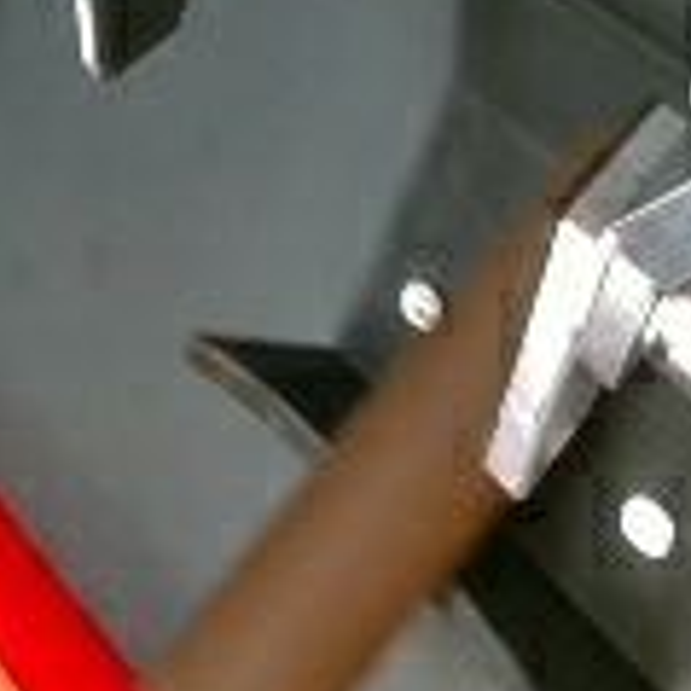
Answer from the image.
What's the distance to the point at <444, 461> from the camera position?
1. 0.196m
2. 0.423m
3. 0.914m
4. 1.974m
1
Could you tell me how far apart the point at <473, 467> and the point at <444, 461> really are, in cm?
0.6cm
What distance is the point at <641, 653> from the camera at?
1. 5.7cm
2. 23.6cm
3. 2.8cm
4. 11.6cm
2
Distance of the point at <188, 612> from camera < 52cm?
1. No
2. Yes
2
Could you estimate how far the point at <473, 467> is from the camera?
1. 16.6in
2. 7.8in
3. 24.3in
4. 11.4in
2
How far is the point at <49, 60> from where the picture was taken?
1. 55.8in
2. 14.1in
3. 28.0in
2
